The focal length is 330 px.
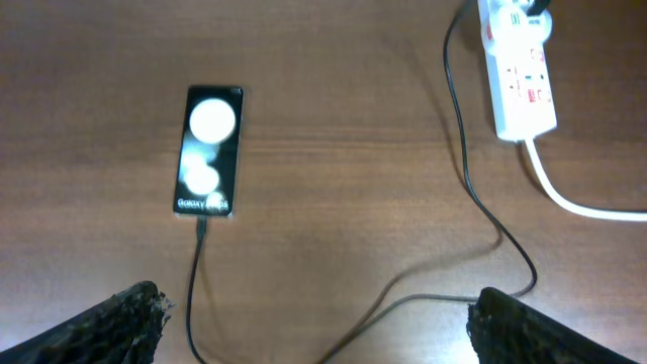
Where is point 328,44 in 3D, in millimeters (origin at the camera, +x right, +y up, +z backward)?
(10, 183, -442)

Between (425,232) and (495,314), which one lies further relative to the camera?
(425,232)

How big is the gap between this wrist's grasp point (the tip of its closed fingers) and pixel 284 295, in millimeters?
299

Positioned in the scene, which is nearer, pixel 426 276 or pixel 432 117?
pixel 426 276

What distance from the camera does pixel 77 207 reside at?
39.5 cm

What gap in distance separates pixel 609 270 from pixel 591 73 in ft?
0.836

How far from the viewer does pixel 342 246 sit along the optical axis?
38.7 centimetres

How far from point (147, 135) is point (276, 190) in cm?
18.1

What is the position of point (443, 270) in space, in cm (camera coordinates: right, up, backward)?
(14.4, -10.5, -38.3)

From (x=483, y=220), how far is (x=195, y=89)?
15.64 inches

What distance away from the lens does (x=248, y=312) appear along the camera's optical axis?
1.214 ft

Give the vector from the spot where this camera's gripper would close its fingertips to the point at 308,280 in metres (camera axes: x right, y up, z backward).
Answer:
(-0.014, -0.080, -0.284)

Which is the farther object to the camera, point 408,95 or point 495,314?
point 408,95

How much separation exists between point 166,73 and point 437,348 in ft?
1.563

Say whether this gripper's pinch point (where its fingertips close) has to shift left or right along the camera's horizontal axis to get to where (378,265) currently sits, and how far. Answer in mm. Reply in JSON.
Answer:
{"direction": "right", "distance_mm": 68}

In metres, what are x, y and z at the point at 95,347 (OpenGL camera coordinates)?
(-0.048, -0.035, -0.068)

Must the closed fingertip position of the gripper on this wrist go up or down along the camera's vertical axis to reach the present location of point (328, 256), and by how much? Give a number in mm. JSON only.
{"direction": "down", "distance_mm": 53}

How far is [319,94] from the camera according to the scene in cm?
42.6

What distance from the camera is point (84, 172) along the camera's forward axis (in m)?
0.404

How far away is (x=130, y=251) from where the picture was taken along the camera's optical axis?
1.259 feet

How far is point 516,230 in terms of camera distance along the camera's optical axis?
1.290ft

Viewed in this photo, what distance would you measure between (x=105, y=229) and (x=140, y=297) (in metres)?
0.372

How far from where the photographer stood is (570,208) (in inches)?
15.54

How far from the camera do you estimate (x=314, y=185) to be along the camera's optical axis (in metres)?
0.401

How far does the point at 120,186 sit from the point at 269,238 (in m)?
0.195
